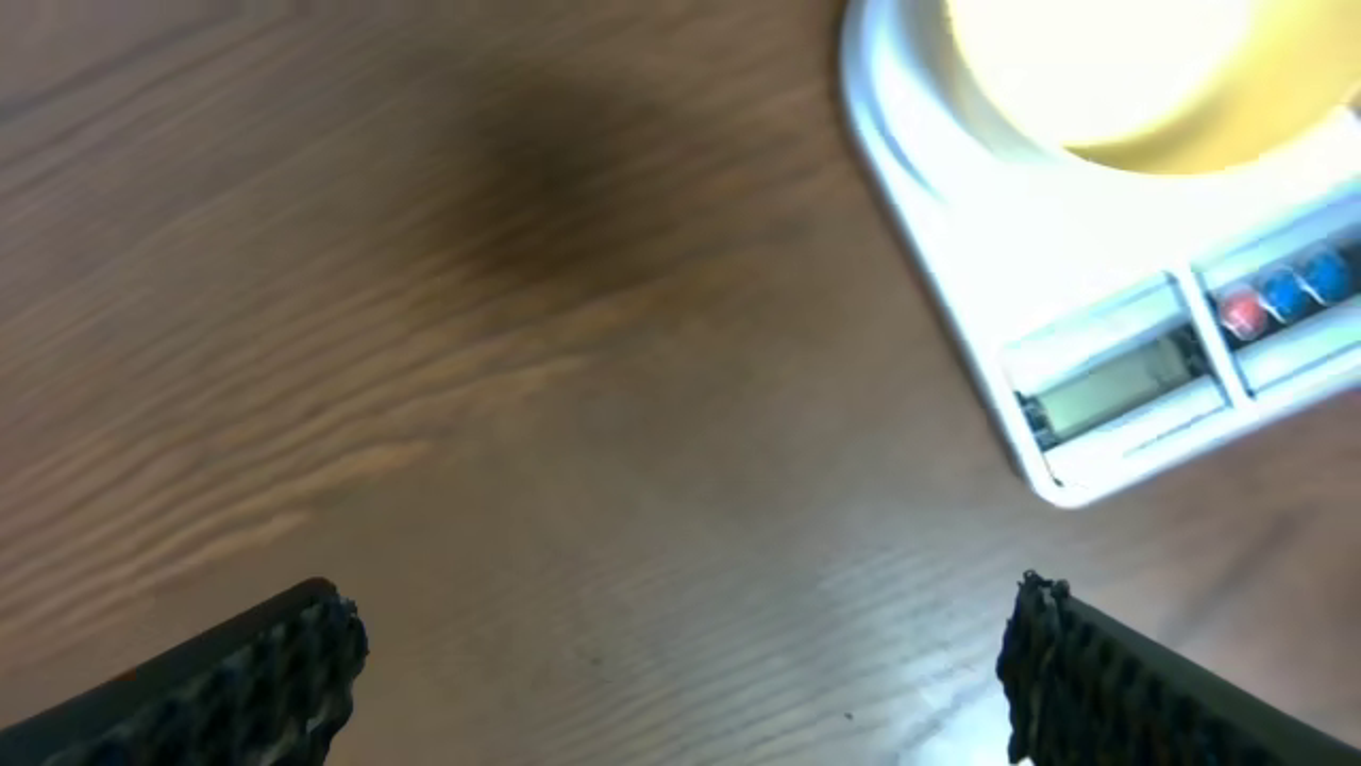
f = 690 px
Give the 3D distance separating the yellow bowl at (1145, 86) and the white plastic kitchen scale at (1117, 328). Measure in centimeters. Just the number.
8.0
